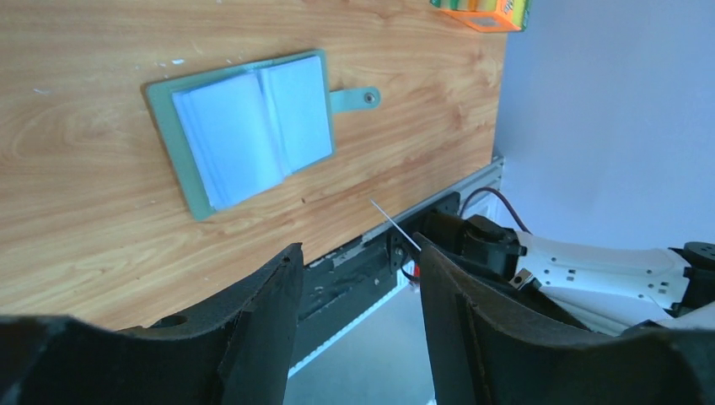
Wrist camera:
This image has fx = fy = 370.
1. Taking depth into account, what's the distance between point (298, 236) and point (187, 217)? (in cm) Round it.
12cm
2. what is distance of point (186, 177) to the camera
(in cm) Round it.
27cm
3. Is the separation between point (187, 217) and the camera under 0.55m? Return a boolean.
true
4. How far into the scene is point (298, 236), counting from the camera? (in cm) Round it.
38cm
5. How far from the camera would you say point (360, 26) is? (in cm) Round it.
37cm
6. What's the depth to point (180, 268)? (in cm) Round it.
29cm
